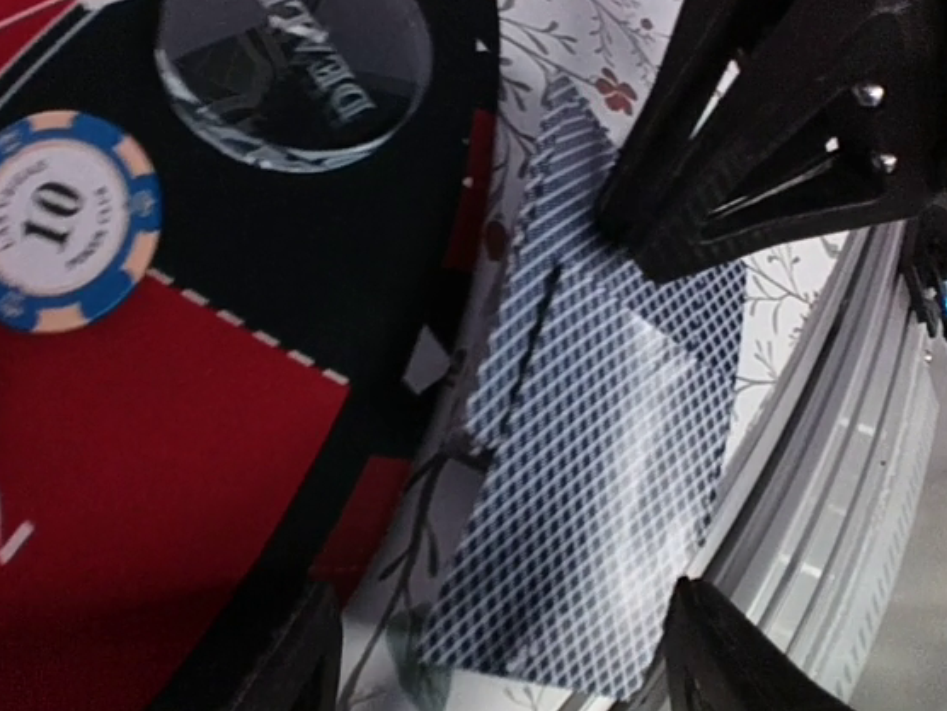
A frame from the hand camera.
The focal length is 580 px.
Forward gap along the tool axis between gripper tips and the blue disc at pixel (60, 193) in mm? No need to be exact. 17 mm
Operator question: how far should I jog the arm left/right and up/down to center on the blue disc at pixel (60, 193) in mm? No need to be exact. 76 mm to the left and 72 mm up
